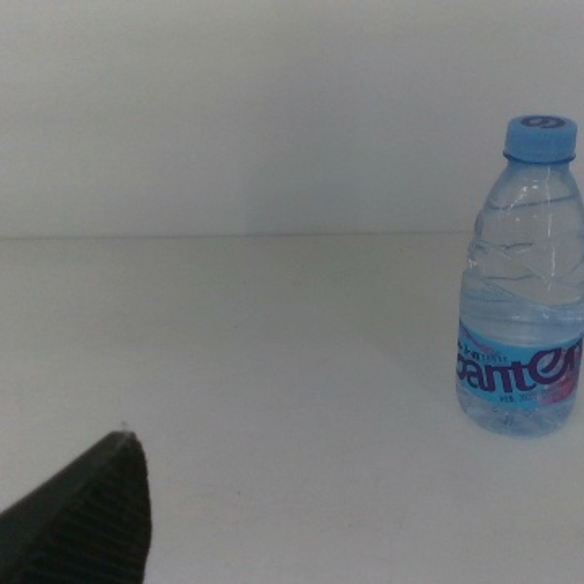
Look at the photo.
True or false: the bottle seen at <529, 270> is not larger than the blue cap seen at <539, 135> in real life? false
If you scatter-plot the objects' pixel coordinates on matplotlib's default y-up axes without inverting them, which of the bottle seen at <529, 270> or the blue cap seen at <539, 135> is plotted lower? the blue cap
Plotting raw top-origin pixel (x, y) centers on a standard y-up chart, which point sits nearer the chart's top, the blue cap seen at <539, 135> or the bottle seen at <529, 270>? the bottle
